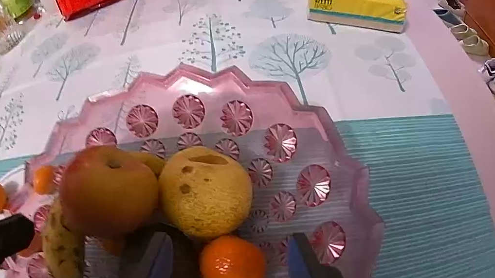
Operator: the yellow fruit at column 204, row 188 broader than 10 cm
Reply YES or NO.
Robot: NO
Operator: Distance from the banana at column 64, row 245 to the large red-yellow apple at column 107, row 188? Round it. Use a full sentence.
Robot: The direct distance between the large red-yellow apple at column 107, row 188 and the banana at column 64, row 245 works out to 7 cm.
